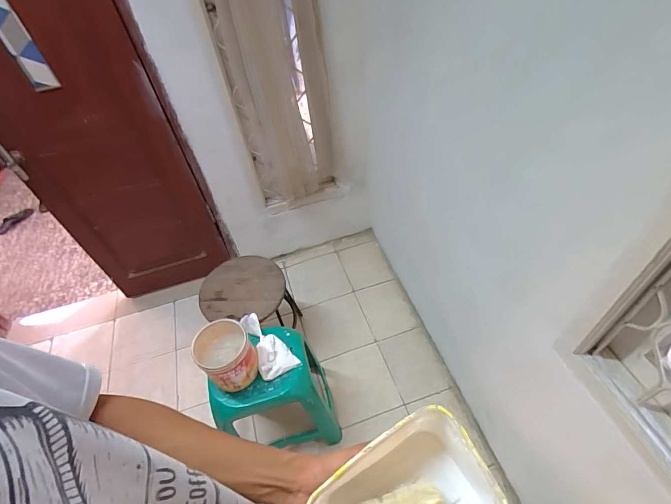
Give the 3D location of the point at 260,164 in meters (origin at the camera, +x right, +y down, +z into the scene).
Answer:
(-0.335, -0.392, 1.641)

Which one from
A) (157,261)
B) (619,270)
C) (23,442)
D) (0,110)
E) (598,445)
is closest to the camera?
(23,442)

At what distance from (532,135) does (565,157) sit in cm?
14.7

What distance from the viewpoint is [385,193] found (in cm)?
185.2

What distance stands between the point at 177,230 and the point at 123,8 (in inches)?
35.70

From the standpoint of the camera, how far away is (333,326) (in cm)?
174.3

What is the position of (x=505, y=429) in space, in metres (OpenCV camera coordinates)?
(0.616, 0.641, 1.320)

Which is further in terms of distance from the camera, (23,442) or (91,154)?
(91,154)

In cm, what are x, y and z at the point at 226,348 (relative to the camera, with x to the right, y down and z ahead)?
(-32.6, 28.7, 109.1)

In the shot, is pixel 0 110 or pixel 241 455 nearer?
pixel 241 455

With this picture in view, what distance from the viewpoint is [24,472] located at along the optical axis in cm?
21.8

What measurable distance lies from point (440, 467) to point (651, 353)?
22.38 inches

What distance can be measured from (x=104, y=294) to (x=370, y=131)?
173.1 cm

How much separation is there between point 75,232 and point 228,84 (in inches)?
39.41

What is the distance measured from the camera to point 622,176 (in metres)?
1.272

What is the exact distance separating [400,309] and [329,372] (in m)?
0.456

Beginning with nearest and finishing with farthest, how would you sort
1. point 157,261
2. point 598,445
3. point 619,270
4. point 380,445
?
point 380,445 → point 619,270 → point 598,445 → point 157,261

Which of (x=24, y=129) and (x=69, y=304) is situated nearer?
(x=24, y=129)

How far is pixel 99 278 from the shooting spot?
2198 mm

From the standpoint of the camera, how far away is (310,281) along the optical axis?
1.910 meters

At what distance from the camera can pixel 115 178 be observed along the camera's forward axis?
159.4cm

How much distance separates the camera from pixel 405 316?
5.717ft

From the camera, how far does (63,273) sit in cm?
231.0
